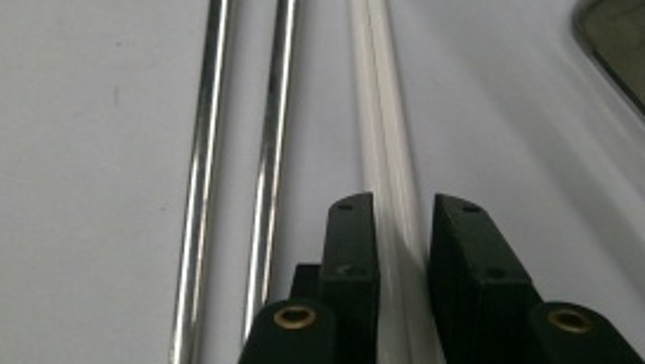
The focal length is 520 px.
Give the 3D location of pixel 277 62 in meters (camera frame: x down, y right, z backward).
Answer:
(-0.029, -0.011, -0.129)

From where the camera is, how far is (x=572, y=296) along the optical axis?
0.107 metres

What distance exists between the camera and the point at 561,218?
11.4 centimetres

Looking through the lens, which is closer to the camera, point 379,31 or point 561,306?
point 561,306

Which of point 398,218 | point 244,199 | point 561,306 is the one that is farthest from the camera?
point 244,199

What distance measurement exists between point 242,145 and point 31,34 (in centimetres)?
6.3

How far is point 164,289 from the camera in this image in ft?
0.359

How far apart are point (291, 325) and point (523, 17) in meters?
0.109

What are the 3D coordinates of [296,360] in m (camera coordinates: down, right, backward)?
(0.020, -0.003, -0.057)

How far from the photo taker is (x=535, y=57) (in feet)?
0.424

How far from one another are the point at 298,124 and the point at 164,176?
0.033m

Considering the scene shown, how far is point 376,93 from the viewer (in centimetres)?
12.6

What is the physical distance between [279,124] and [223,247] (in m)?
0.032

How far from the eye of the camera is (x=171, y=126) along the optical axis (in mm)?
124

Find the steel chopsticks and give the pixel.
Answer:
(272,126)

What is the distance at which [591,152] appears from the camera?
0.392 ft

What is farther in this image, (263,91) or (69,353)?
(263,91)

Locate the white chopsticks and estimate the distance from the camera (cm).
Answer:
(379, 93), 12.6 cm

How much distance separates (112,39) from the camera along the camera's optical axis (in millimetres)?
133
